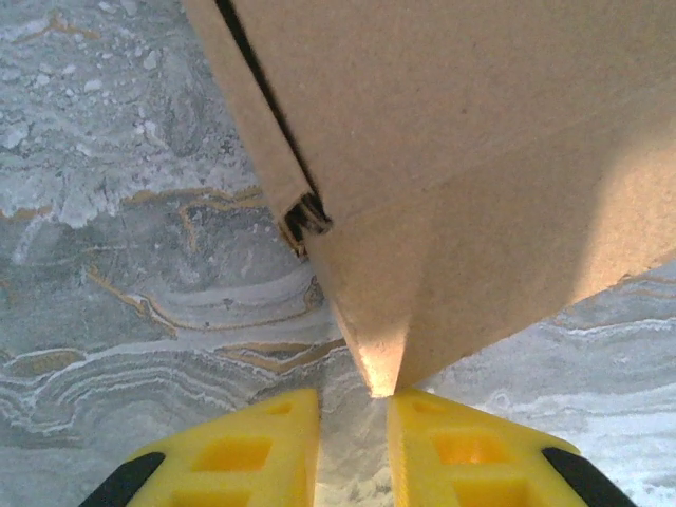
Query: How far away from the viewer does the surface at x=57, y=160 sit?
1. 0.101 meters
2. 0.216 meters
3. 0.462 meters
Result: 1.
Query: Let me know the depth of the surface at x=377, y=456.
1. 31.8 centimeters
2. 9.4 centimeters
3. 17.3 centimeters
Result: 2.
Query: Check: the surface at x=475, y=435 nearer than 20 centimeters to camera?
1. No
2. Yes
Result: 2.
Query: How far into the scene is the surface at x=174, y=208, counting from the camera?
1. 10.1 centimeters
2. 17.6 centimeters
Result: 1.
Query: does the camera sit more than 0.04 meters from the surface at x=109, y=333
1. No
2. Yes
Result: 2.
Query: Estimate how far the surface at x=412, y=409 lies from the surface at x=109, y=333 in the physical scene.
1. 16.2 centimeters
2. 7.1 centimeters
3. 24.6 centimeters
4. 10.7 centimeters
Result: 2.
